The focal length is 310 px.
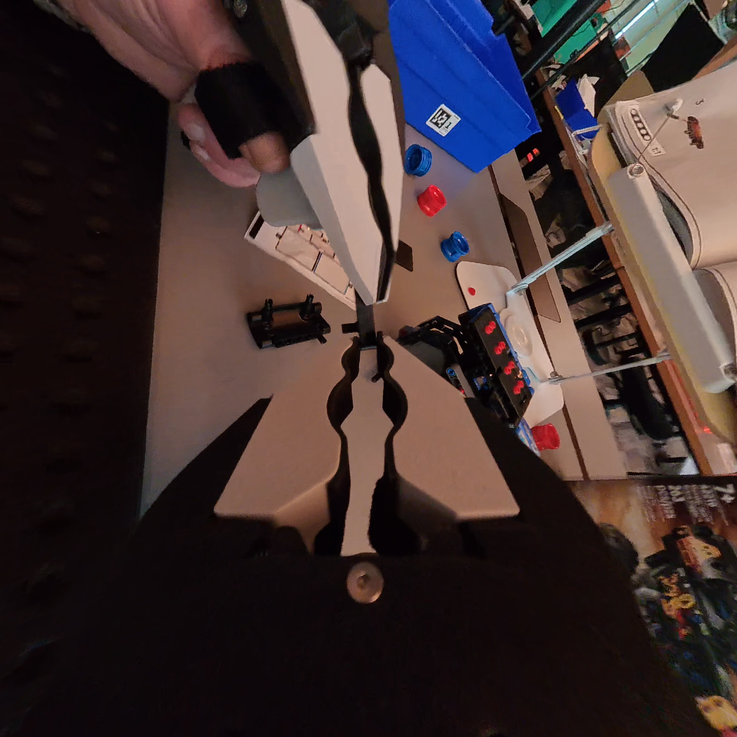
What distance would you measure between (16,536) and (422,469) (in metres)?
0.14

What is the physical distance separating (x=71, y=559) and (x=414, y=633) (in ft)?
0.46

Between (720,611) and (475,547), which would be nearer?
(475,547)

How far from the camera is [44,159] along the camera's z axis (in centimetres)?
14.6

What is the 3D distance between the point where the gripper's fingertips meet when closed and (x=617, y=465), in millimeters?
579

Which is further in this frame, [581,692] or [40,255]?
[40,255]

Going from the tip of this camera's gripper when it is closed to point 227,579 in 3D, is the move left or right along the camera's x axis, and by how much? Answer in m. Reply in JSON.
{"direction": "left", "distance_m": 0.023}

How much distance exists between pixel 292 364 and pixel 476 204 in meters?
0.45

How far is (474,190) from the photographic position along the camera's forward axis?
0.51 meters

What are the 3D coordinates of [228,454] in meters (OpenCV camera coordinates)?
(-0.034, 0.021, 0.076)

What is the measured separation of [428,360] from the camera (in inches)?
9.50

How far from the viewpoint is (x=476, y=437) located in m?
0.08

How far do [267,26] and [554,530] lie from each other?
15.3 cm

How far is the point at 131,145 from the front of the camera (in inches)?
6.89

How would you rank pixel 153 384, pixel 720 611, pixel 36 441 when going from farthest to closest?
pixel 720 611 > pixel 153 384 > pixel 36 441

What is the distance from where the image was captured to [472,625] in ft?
0.15

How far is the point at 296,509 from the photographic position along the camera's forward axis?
0.213ft

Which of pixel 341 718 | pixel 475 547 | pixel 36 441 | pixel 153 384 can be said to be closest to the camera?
pixel 341 718

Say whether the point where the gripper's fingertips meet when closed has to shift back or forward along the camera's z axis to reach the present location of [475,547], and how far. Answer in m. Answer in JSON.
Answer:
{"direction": "back", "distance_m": 0.093}

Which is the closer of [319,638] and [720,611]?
[319,638]

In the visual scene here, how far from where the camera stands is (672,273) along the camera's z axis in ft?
0.86

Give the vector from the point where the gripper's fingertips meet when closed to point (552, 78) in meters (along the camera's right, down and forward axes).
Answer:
(1.054, -1.645, 1.615)

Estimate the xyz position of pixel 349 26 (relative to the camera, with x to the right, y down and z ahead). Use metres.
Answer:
(-0.008, -0.139, 0.125)

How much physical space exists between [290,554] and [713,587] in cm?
36.0

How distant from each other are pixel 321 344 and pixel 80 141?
167mm

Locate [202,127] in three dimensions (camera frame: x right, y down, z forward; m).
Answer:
(-0.077, -0.112, 0.144)

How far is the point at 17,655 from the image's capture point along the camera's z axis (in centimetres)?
10.1
